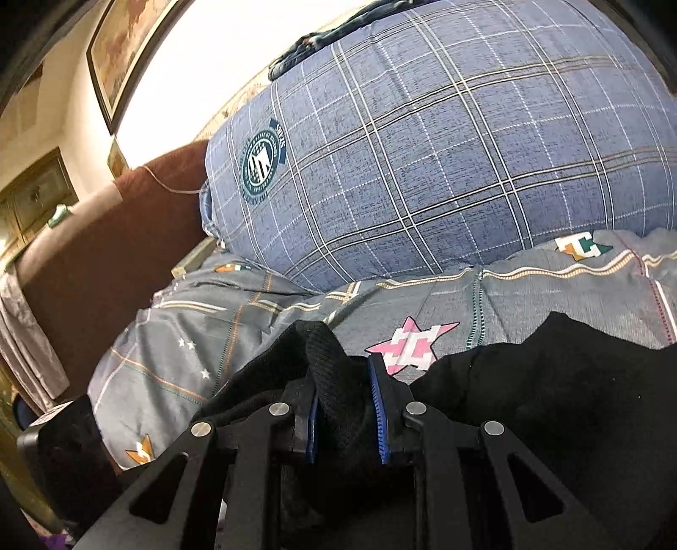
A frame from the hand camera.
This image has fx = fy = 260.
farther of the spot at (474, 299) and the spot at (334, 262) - the spot at (334, 262)
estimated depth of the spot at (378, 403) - 8 cm
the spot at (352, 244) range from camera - 41 cm
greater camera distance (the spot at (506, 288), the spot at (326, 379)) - the spot at (506, 288)
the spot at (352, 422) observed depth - 9 cm
